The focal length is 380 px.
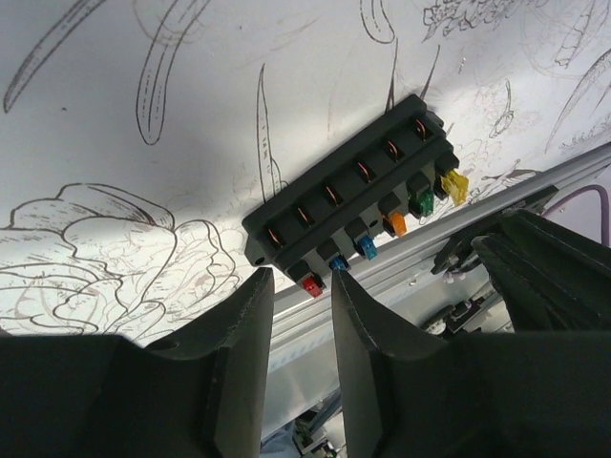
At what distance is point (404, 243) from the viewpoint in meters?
0.315

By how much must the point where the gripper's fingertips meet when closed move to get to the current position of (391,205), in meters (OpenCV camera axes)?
(0.042, -0.028, 0.007)

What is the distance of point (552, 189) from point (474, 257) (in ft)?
0.414

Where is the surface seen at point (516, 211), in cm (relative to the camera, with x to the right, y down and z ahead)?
(8.3, -0.8, 14.6)

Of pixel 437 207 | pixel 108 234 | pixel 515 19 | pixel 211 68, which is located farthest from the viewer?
pixel 437 207

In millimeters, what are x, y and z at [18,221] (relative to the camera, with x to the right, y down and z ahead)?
(-80, -2, 103)

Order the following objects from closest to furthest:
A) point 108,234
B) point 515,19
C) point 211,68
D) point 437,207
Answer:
1. point 211,68
2. point 108,234
3. point 515,19
4. point 437,207

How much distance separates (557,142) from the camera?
339 millimetres

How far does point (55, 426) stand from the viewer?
30mm

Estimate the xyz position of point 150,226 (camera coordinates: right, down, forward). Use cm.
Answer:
(-5.6, -0.1, 13.3)

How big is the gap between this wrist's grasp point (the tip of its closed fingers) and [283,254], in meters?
0.011

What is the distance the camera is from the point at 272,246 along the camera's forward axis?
0.159 m

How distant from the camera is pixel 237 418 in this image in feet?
0.233

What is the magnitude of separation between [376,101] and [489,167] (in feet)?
0.585

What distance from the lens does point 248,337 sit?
0.084m

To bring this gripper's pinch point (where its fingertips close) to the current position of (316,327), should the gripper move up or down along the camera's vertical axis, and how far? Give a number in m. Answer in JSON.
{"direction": "down", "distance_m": 0.070}

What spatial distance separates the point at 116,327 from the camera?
169mm

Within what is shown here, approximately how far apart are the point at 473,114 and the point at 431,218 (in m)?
0.113

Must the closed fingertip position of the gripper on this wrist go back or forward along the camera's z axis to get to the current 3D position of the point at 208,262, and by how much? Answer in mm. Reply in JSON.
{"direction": "forward", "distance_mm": 22}

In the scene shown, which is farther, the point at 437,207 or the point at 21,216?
the point at 437,207

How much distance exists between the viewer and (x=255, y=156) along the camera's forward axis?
0.136 m

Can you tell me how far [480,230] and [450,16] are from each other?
0.959 feet

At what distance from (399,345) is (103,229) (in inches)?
3.97

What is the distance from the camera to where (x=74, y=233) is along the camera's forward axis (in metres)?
0.117

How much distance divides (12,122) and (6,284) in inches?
2.36

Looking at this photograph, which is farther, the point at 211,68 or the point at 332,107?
the point at 332,107
